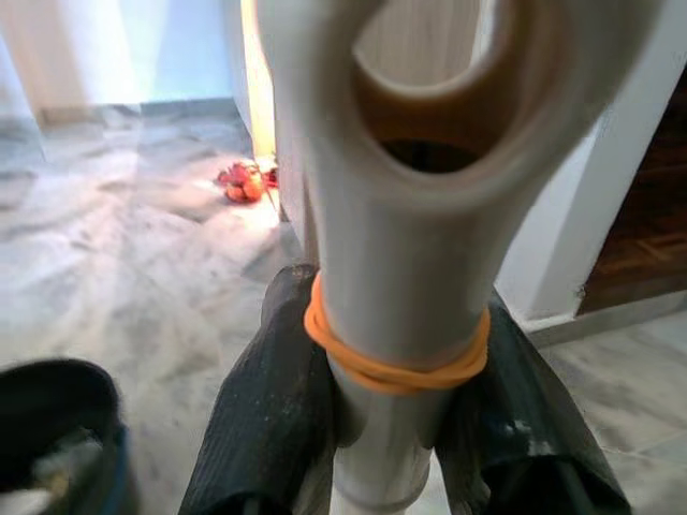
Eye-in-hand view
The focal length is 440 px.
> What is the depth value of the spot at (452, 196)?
Around 6 cm.
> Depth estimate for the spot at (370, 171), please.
Around 6 cm.
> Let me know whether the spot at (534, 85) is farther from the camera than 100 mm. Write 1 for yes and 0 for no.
0
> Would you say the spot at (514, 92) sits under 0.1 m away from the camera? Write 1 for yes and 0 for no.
1
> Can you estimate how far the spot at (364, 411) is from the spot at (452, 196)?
Around 3 cm.
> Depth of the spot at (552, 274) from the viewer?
Around 97 cm.
